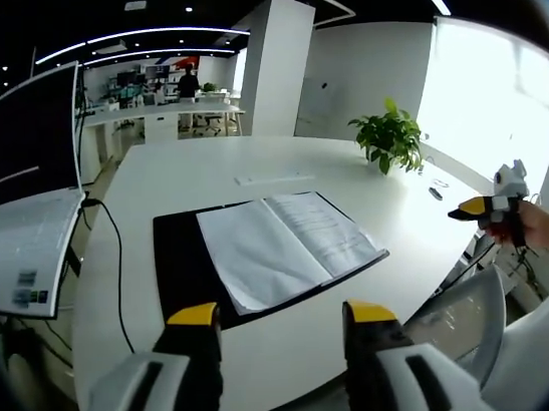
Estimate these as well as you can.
In this image, the depth of the folder @ 269,250 is roughly 16 in.
From where the picture was taken, pixel 223,72 is about 243 in away.
Weighing the potted plant @ 390,138 against pixel 234,202 for camera distance, the nearer is pixel 234,202.
Checking pixel 163,307 against pixel 139,188, the one with less depth is pixel 163,307.
